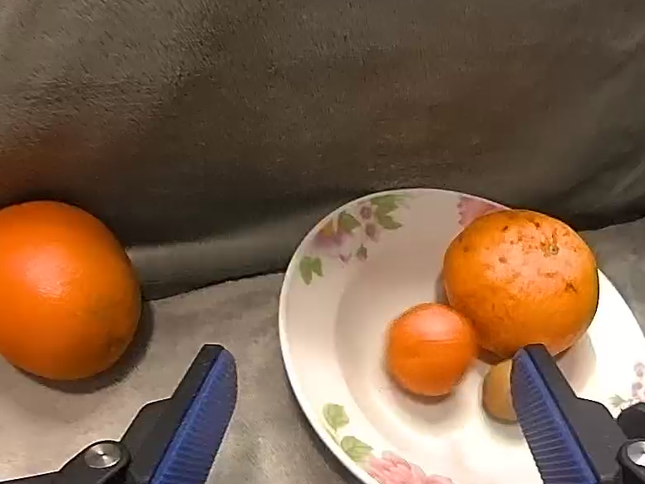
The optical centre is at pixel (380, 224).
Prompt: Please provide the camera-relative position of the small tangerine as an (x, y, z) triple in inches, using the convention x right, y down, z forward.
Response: (0.9, 1.9, 7.4)

